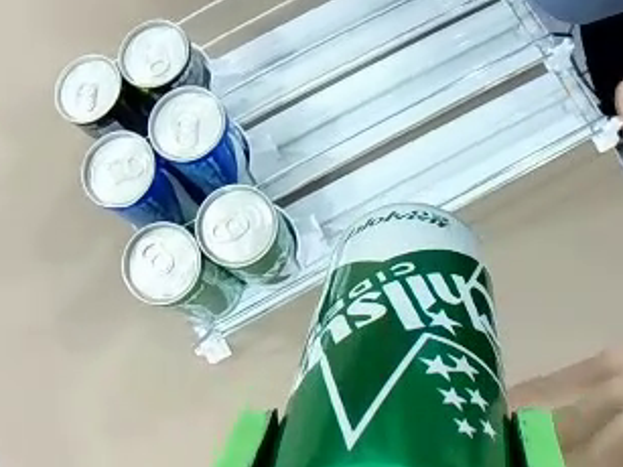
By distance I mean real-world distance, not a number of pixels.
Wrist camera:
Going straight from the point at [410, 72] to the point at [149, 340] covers 310 mm.
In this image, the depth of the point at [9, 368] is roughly 598 mm.
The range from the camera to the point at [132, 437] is 573 mm.
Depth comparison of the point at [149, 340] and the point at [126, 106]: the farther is the point at [149, 340].
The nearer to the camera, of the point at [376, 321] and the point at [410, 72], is the point at [376, 321].
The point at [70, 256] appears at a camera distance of 608 mm.
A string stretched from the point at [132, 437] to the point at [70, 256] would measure 163 mm.
